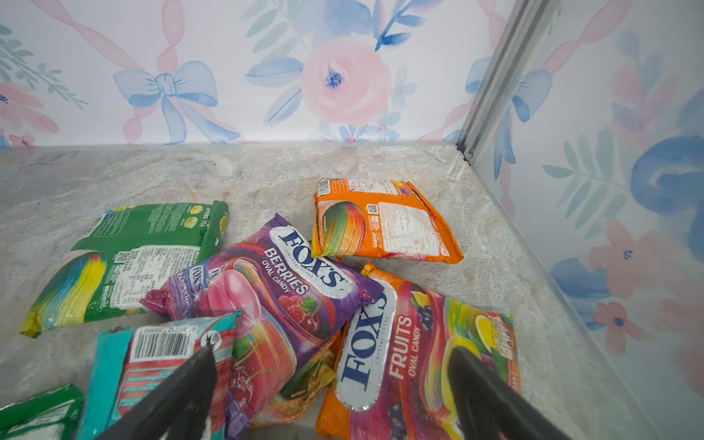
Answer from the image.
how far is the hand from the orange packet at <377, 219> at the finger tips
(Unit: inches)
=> 7.2
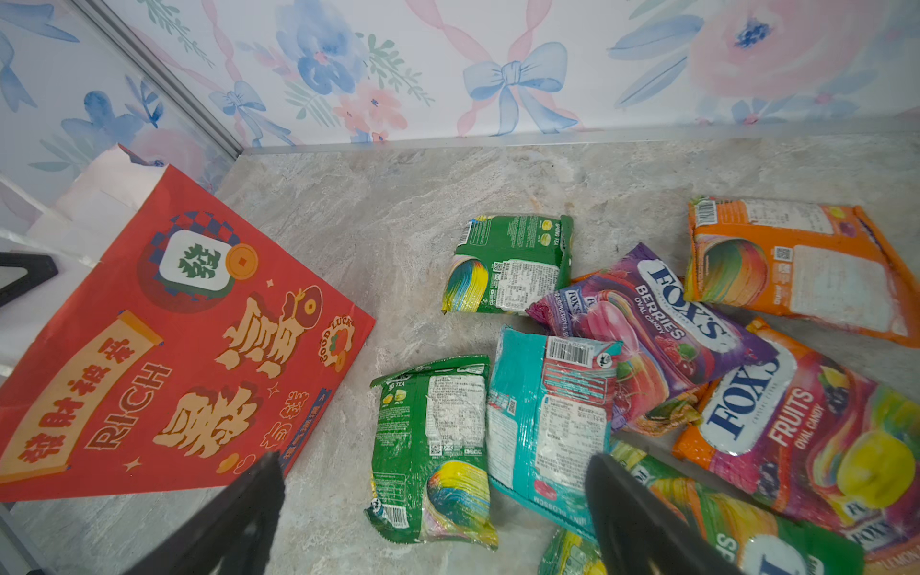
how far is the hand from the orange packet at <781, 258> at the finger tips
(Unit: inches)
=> 14.2
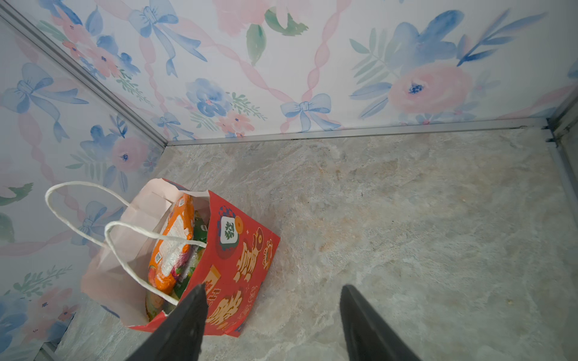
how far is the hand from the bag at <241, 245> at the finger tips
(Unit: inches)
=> 8.9
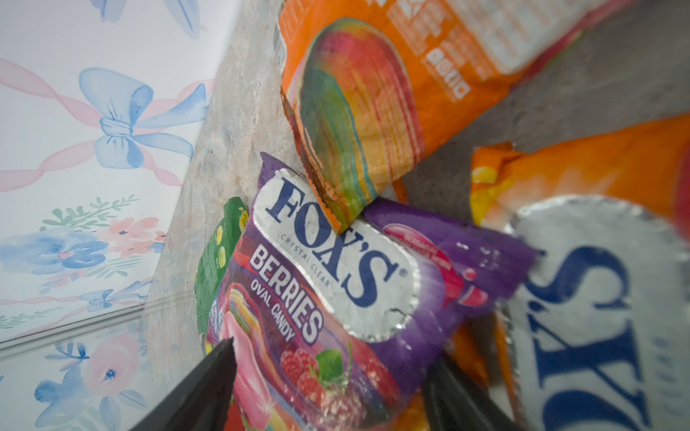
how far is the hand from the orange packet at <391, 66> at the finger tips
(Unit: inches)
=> 3.8
